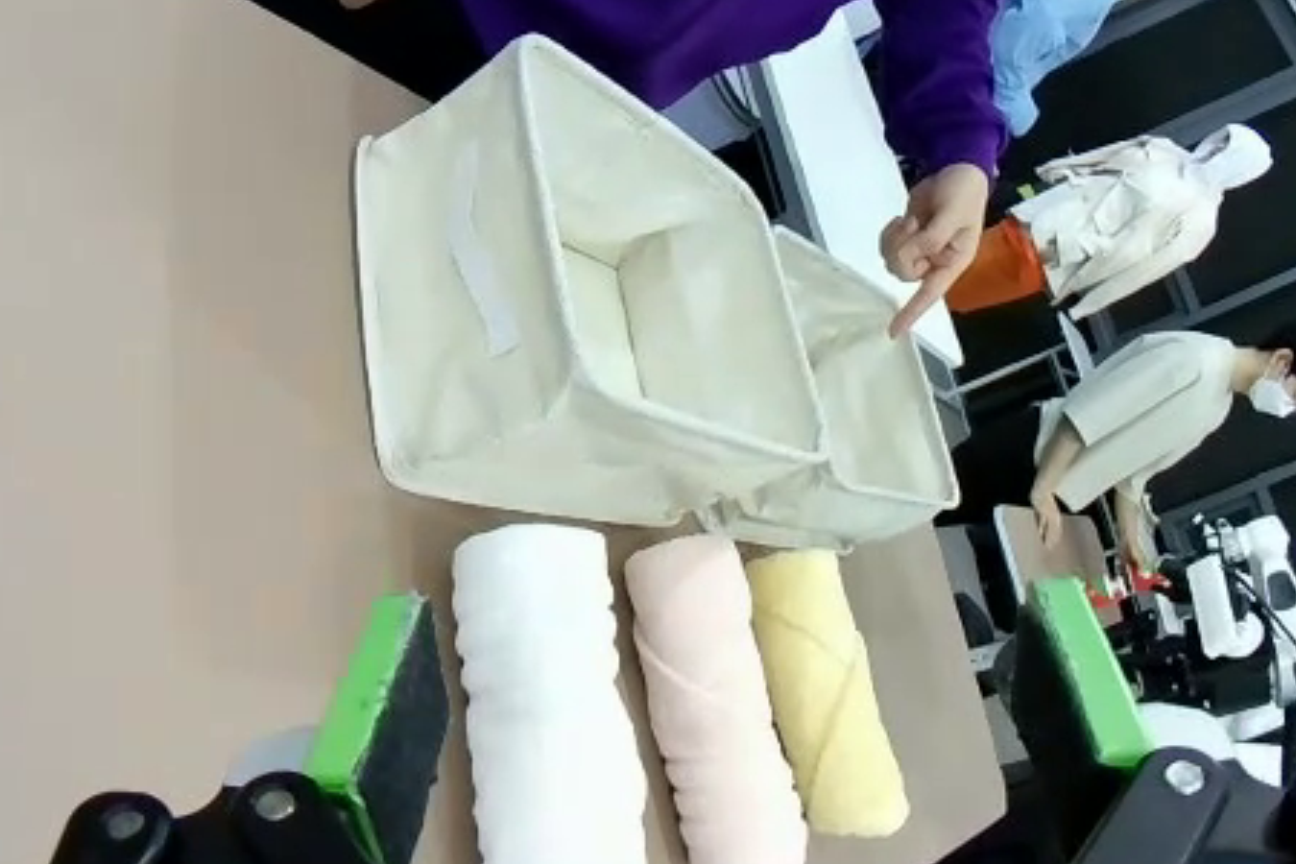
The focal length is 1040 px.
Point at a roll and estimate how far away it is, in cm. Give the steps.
Position in the image: (707, 689)
Endpoints: (651, 725), (766, 698)
Apparent size = sqrt((766 - 651)^2 + (725 - 698)^2) = 118 px
Real size: about 7.2 cm
Distance from the camera = focal length * real size / apparent size = 1040 * 7.2 / 118 = 63.5 cm
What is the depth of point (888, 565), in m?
1.068
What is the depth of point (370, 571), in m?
0.477
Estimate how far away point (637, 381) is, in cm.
76.4
